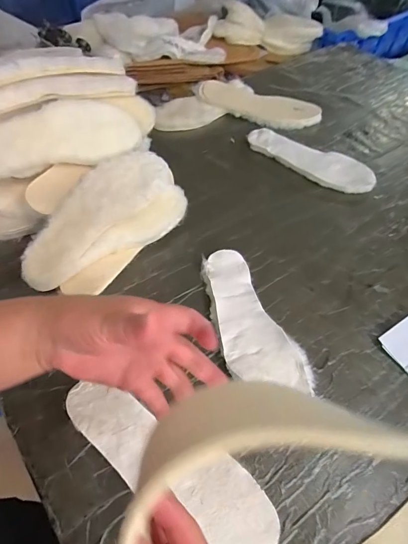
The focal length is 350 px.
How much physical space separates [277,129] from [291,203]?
23.2 centimetres

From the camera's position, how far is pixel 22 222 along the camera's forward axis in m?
0.566

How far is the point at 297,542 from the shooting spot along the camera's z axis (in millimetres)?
365

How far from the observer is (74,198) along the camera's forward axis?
533 mm

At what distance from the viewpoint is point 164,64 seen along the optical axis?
2.889 ft

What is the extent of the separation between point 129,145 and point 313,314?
1.320 ft

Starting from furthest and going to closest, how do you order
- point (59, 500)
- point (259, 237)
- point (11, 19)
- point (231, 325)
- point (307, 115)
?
1. point (11, 19)
2. point (307, 115)
3. point (259, 237)
4. point (231, 325)
5. point (59, 500)

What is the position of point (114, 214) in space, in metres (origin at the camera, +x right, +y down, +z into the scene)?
(-0.137, -0.088, 0.534)

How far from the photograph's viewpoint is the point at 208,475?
38.6cm

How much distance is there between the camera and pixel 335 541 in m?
0.366

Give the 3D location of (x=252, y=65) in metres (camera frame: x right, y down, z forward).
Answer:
(0.133, -0.571, 0.963)

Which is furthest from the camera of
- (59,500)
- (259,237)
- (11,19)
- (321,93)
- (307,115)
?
(11,19)

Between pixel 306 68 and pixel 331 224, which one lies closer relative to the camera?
pixel 331 224

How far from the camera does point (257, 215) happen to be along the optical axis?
650 mm

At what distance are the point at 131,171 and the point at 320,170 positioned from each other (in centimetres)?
38.3

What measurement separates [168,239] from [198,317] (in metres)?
0.323

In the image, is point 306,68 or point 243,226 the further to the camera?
point 306,68

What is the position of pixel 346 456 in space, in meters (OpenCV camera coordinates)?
(0.169, 0.219, 0.413)

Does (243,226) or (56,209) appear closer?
(56,209)

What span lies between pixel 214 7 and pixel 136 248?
1055 mm

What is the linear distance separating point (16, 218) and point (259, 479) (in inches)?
20.32

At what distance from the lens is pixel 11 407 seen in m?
0.425

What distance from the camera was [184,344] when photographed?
0.300m
